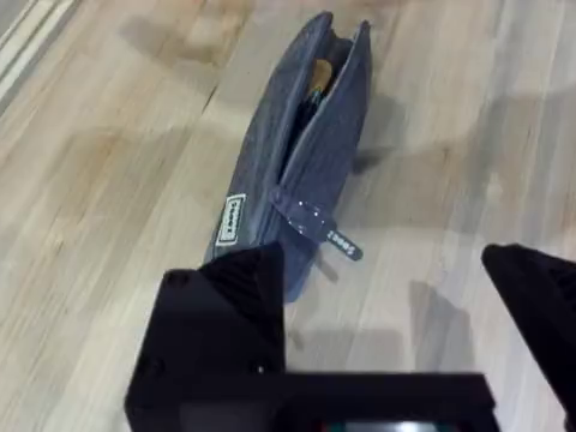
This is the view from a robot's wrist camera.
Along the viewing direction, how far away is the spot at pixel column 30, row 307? 32.5 cm
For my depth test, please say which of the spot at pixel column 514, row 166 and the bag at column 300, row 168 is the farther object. the spot at pixel column 514, row 166
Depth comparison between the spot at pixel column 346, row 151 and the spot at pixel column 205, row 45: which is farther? the spot at pixel column 205, row 45
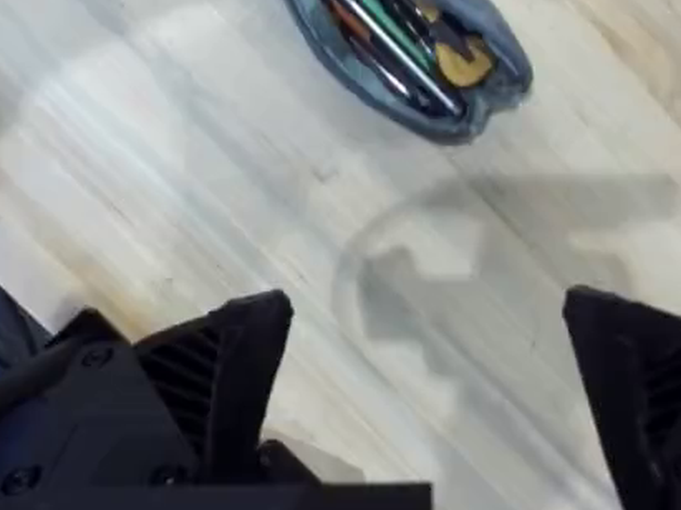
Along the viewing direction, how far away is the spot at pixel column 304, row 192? 45.2 cm
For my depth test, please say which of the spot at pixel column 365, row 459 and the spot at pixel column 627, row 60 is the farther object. the spot at pixel column 365, row 459
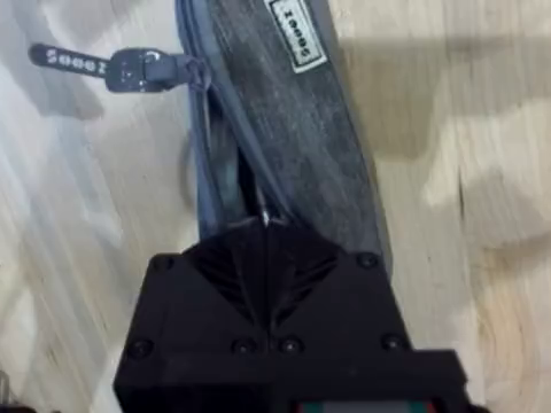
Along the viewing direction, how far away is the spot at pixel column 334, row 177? 21.7 cm
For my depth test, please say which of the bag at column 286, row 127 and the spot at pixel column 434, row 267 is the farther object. the spot at pixel column 434, row 267
